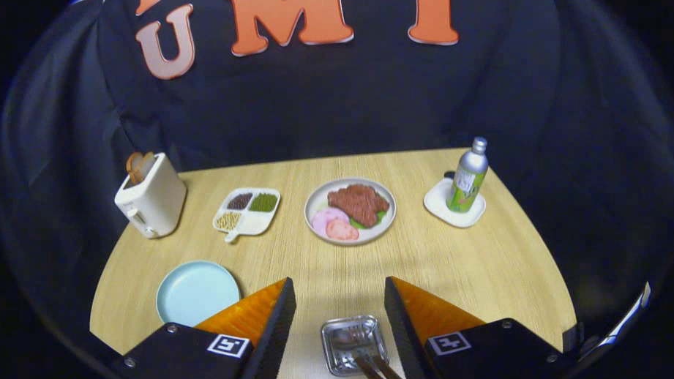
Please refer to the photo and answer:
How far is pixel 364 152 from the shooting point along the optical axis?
2.737ft

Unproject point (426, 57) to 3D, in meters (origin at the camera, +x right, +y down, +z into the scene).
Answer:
(0.256, -0.435, 0.556)

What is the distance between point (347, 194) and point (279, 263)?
0.24 m

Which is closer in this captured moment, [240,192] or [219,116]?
[240,192]

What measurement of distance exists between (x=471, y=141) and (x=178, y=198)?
1.01 metres

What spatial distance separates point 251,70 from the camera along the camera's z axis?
61.7 cm

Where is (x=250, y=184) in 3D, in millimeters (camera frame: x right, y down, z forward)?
(-270, -19, 718)

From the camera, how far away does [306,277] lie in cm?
43.3

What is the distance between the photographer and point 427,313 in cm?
9.2

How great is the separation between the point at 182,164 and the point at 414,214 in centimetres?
101.5

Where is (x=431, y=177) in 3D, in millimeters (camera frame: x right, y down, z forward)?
(267, -38, 642)

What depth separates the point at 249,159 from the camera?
89.3 centimetres

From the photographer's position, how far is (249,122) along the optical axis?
2.512 ft

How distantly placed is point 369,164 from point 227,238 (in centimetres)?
47.3

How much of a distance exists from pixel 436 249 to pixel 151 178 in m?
0.70

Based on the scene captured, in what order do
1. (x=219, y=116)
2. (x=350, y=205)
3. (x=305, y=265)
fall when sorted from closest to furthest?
(x=305, y=265) < (x=350, y=205) < (x=219, y=116)

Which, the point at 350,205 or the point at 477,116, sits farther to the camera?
the point at 477,116

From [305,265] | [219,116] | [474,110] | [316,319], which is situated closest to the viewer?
[316,319]

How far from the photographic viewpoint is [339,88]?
657 millimetres

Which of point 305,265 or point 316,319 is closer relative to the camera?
point 316,319

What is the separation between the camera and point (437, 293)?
369 millimetres

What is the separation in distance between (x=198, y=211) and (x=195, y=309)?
35.6 cm

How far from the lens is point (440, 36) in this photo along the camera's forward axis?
49.7 centimetres
